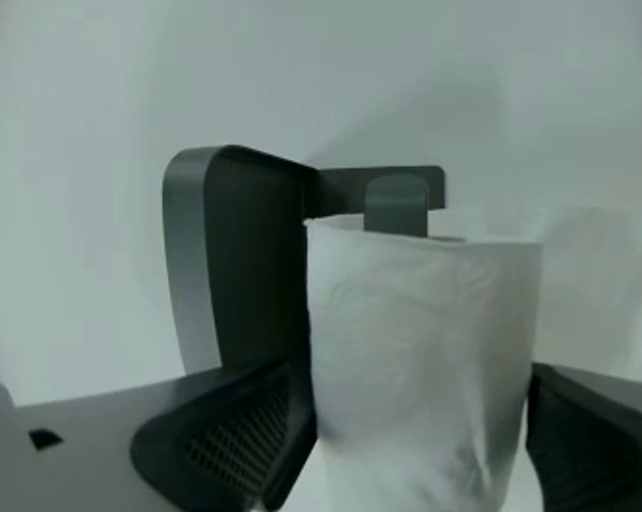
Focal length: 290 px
[request] Roughly how far is the point at (519, 89) from the point at (600, 85) in the actual scene (mm)?
[reply] Close to 58 millimetres.
[request] What's the depth of the point at (567, 248) in this frame (mm)?
[reply] The point at (567, 248) sits about 134 millimetres away.
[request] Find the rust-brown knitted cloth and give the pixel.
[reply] I can't see the rust-brown knitted cloth here.
